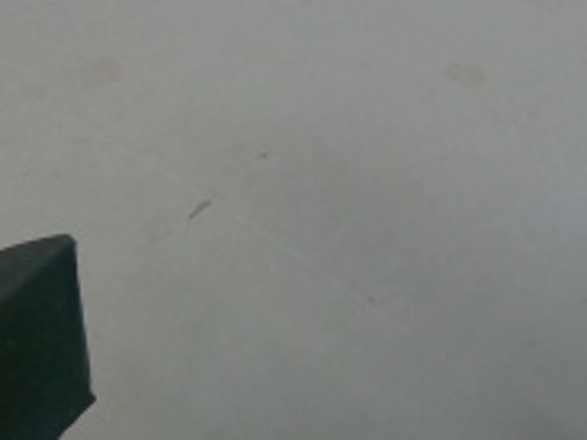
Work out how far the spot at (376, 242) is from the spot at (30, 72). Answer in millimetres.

Best guess: 101 mm.

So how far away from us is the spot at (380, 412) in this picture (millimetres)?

The depth is 124 mm.

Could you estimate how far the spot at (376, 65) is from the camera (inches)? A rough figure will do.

Close to 7 in.

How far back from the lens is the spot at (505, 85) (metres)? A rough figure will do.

Roughly 0.16 m.

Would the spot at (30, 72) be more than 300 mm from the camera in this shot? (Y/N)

N

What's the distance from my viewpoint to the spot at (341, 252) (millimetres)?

Looks like 143 mm.

